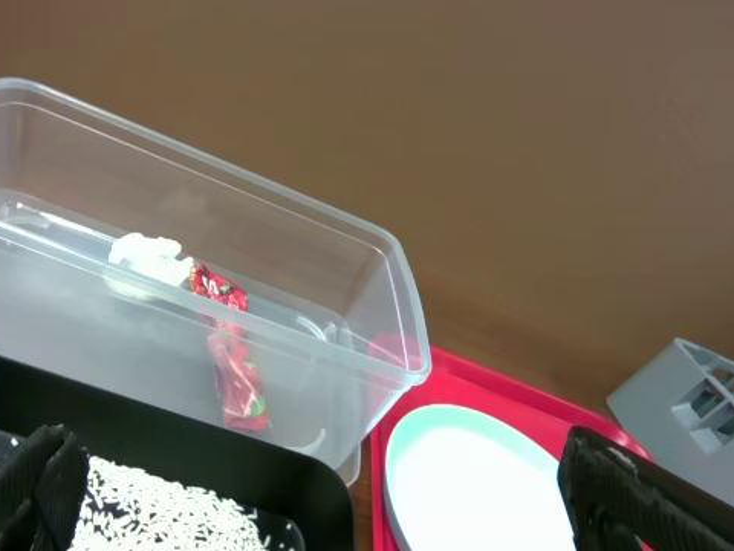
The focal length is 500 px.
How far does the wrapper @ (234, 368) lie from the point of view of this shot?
The wrapper @ (234, 368) sits about 9.8 inches away.

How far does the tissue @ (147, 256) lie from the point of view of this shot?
The tissue @ (147, 256) sits about 13.1 inches away.

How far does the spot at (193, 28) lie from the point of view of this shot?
The spot at (193, 28) sits about 19.9 inches away.

